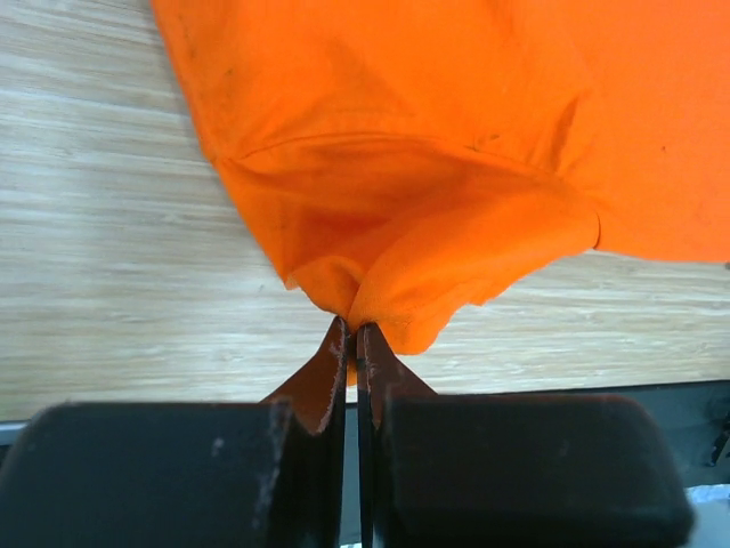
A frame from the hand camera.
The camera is 7.8 inches above the table.
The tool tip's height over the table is 2.8 inches.
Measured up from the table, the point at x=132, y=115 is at 0.0 inches.
